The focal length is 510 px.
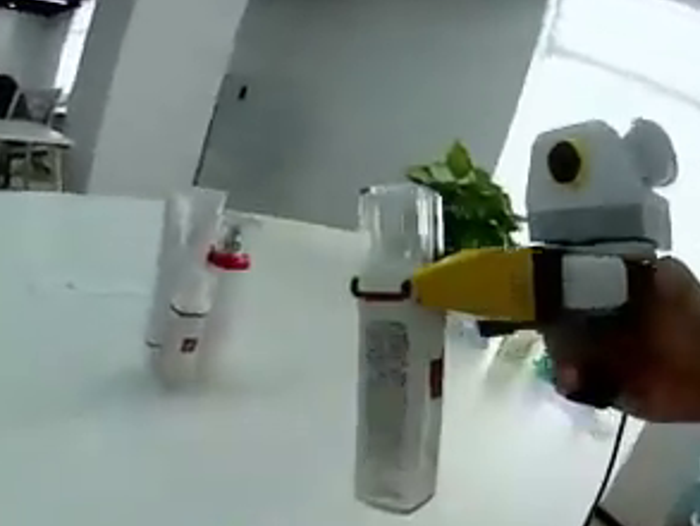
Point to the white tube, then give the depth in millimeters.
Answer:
[173,268], 422 millimeters

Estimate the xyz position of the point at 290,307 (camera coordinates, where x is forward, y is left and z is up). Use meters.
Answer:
(0.783, 0.093, -0.069)

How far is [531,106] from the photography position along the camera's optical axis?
2547 mm

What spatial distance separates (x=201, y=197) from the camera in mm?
429

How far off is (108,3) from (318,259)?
7.959 ft

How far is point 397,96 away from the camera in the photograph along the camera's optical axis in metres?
2.977

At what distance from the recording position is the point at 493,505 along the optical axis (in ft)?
1.488

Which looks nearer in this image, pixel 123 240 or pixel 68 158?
pixel 123 240

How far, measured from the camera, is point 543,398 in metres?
0.851

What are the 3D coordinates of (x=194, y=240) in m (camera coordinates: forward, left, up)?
(0.431, 0.135, 0.022)

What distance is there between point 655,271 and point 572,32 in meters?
2.792

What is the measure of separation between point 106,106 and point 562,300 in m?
2.772

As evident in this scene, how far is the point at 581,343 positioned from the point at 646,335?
0.126 ft

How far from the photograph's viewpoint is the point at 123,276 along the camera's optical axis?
2.197ft

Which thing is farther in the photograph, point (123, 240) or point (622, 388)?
point (123, 240)

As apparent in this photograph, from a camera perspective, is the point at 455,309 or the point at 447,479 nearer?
the point at 455,309

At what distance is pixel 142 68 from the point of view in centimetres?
249.6

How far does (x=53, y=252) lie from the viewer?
665 mm

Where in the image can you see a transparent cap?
[400,225]
